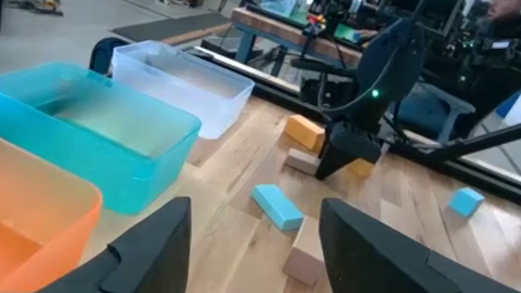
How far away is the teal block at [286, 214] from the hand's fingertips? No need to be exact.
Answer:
13 inches
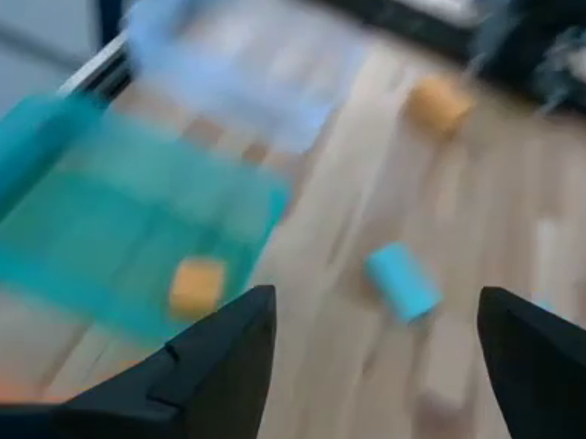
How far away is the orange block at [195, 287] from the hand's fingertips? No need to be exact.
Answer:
9 inches
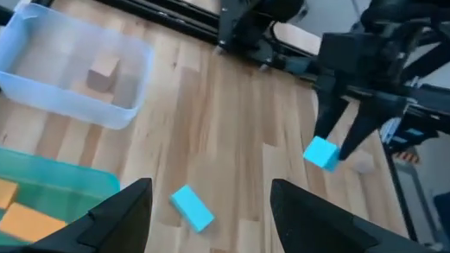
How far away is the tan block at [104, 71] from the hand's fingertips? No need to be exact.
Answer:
13 inches
